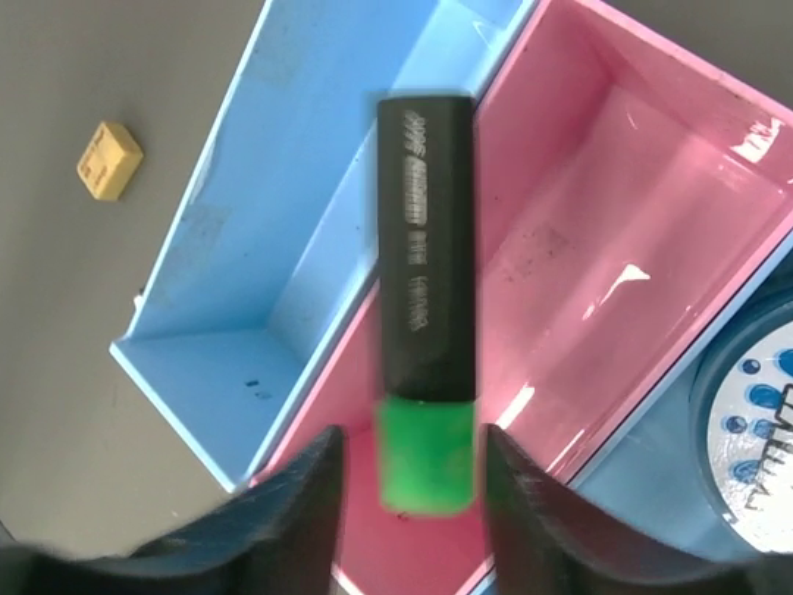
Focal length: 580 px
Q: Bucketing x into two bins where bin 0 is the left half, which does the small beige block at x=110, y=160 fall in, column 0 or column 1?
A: Column 0.
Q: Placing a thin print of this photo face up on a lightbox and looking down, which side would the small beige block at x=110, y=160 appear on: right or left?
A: Left.
